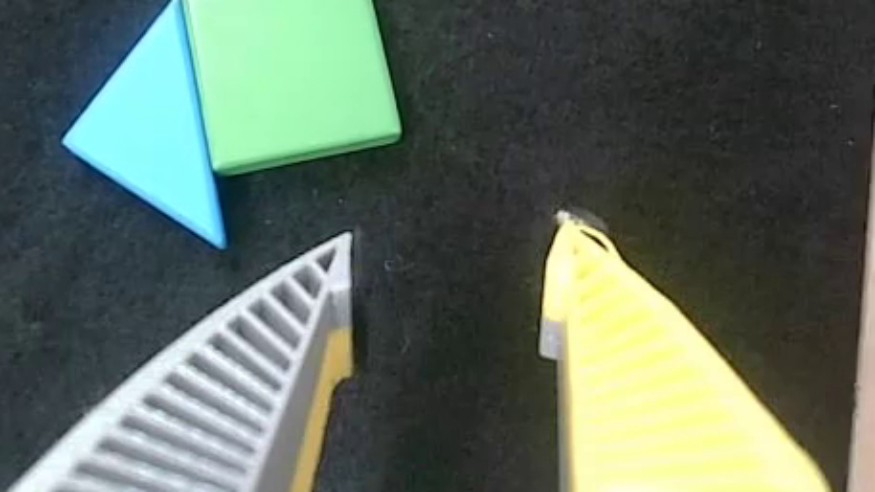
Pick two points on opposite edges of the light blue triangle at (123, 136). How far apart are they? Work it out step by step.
Physical size ≈ 2.4 cm
Endpoints: (65, 148), (202, 122)
Size in pixels = √((202 − 65)² + (148 − 122)²) = 139 px
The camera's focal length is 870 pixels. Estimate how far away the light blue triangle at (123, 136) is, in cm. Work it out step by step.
Distance = focal length × physical size ÷ size in pixels = 870 × 2.4 ÷ 139 = 15.0 cm
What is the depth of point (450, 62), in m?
0.173
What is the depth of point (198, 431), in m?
0.096
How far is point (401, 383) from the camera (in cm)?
16.0
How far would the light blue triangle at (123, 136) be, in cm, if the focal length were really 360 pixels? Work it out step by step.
Distance = focal length × physical size ÷ size in pixels = 360 × 2.4 ÷ 139 = 6.2 cm
